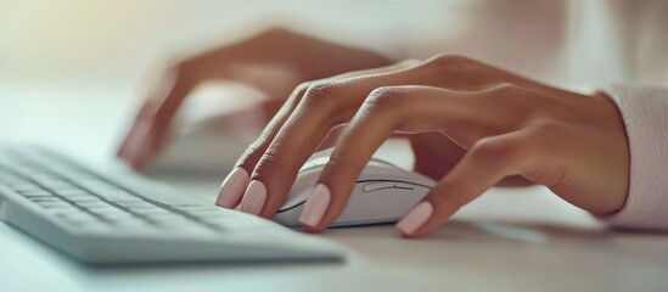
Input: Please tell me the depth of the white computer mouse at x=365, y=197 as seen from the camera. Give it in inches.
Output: Approximately 27.9 inches.
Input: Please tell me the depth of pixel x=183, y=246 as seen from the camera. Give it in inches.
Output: Approximately 22.6 inches.
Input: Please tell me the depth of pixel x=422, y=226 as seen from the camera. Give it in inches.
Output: Approximately 26.1 inches.
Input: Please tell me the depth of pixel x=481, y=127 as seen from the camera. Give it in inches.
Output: Approximately 27.8 inches.
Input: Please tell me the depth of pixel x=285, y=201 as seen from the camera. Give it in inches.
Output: Approximately 27.1 inches.
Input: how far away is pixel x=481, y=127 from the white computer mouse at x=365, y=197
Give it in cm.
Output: I get 6.4 centimeters.
